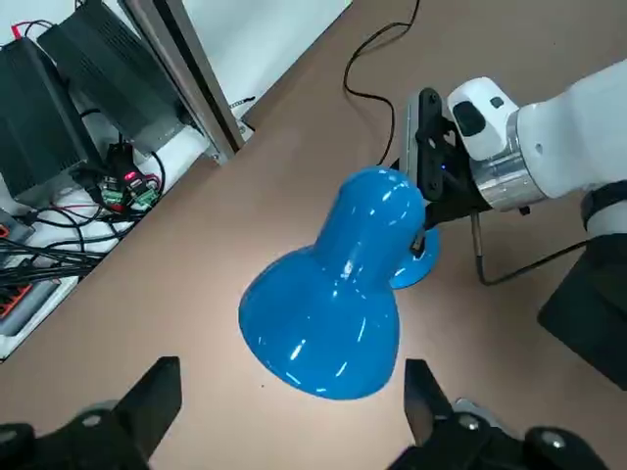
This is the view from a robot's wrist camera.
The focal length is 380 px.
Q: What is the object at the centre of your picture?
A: A blue desk lamp
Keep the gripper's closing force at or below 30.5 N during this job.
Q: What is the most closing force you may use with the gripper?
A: I may use a closing force of up to 30.5 N.
Q: What's the distance between the metal frame post at x=185, y=78 and point x=190, y=120?
A: It comes to 216 millimetres.
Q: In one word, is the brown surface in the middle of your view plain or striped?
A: Plain
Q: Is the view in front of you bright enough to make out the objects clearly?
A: Yes, the scene is well lit and the objects are easy to make out.
